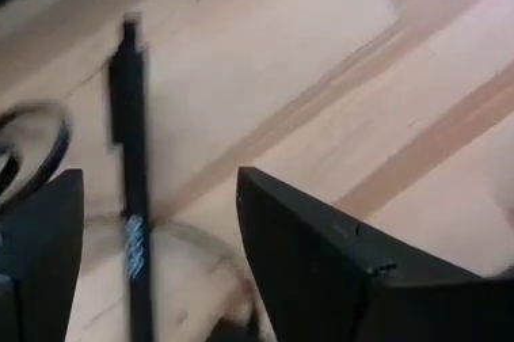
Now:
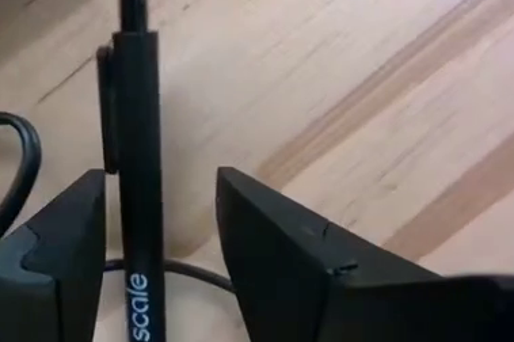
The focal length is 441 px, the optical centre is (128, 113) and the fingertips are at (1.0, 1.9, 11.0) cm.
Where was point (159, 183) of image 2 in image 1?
[144, 162]
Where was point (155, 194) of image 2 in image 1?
[141, 170]
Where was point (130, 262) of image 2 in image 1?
[127, 216]
